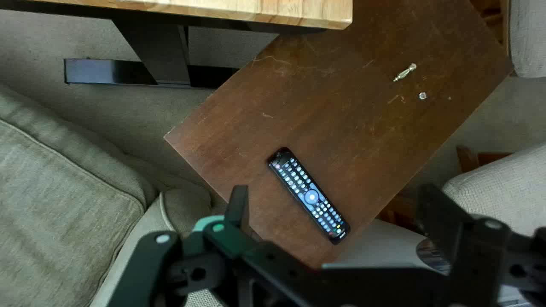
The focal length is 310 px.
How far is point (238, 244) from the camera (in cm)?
10.3
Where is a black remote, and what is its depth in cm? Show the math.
Pixel: (292, 174)
Endpoints: (275, 152), (343, 237)
Size in the image = √((343 - 275)² + (237 - 152)²) = 109 px
Real size ≈ 21.6 cm
Distance from the camera = focal length × real size / size in the image = 310 × 21.6 / 109 = 61.4 cm
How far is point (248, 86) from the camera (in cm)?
57.9
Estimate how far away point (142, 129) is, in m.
1.089
